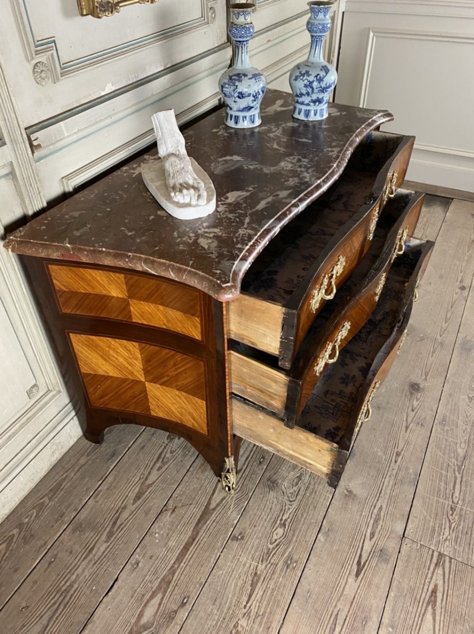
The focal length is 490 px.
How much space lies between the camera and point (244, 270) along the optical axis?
0.77 m

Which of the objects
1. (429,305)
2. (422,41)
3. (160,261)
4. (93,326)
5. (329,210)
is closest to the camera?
(160,261)

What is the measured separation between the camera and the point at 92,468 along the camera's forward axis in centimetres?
119

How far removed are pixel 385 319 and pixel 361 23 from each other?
155cm

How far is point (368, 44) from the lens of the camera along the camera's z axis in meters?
2.13

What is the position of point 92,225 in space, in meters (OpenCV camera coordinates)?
(-0.26, -0.16, 0.86)

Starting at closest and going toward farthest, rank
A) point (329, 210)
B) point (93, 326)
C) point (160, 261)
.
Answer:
point (160, 261) → point (93, 326) → point (329, 210)

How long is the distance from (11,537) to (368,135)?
4.30ft

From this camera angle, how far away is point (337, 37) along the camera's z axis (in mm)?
2143

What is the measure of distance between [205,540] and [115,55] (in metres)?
1.03

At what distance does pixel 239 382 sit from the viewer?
93 cm

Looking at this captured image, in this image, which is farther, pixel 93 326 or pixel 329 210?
pixel 329 210

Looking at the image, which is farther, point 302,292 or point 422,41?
point 422,41

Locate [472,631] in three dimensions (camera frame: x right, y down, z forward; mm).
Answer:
(439, 584, 912)

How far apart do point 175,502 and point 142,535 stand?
10 centimetres

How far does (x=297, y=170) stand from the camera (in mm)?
1031

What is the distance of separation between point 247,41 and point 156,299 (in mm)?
687

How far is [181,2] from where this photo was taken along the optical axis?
1.15 meters

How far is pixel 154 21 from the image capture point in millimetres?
1081

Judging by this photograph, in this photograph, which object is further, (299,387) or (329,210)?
(329,210)

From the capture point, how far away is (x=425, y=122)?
2.20 m

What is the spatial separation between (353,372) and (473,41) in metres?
1.61

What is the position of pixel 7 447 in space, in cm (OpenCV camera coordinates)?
(-49, 28, 106)
